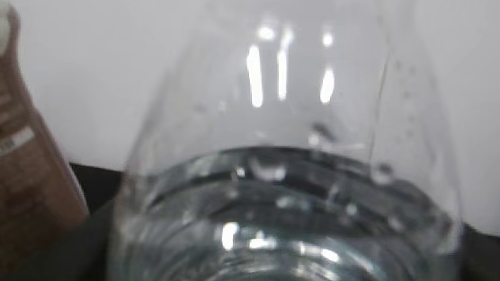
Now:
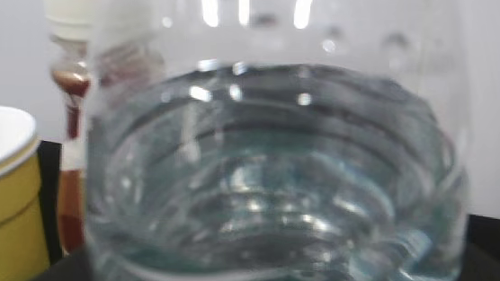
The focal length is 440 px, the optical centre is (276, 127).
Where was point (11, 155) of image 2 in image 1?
out of view
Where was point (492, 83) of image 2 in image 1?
[467, 74]
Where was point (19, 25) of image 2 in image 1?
out of view
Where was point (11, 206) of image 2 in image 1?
out of view
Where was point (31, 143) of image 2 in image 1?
out of view
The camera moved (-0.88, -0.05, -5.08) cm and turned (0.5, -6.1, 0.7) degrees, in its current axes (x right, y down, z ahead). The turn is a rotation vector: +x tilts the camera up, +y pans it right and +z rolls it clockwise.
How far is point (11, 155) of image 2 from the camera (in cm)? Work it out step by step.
Same point in image 1: out of view, so can't triangulate
Depth: about 18.9 cm
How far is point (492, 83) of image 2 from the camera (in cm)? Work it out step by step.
Same point in image 1: (467, 74)
Lens distortion: small
With the camera's turn undone = (467, 74) rotated by (-0.5, 6.1, -0.7) degrees = (525, 72)
Parallax in x = 525 - 492 = 33 px
Pixels from centre = 525 - 276 = 249 px
Depth = (focal length * move right - pixels from centre * move ahead) / parallax = (440 * (-0.88) - 249 * (-5.08)) / 33 = (-387.2 - (-1264.92)) / 33 = 877.72 / 33 = 26.6 cm
